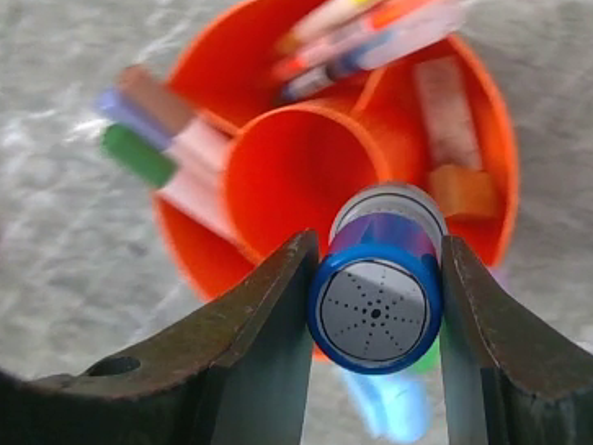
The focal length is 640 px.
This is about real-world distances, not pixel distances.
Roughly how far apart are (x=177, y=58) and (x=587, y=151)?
22.9 cm

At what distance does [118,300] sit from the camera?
41.8 centimetres

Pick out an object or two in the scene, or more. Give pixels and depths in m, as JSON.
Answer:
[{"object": "blue-capped marker", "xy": [376, 306], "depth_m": 0.119}]

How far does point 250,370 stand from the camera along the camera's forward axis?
0.082m

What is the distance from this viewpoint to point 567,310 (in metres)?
0.316

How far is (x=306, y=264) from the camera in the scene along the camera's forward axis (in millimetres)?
125

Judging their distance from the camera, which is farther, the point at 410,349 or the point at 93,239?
the point at 93,239

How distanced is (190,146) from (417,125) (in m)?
0.099

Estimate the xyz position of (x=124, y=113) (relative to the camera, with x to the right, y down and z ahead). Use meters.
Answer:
(-0.062, -0.041, 0.247)

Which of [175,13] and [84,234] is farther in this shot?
[84,234]

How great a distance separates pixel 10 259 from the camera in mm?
443

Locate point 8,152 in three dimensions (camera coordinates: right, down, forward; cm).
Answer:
(-17.6, -4.4, 42.7)

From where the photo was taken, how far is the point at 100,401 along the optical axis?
0.046m

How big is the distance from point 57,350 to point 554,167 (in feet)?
1.073

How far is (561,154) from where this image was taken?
0.991ft

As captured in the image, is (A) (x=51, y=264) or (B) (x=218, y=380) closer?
(B) (x=218, y=380)

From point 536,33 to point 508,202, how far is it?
112 millimetres

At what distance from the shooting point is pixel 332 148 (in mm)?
315
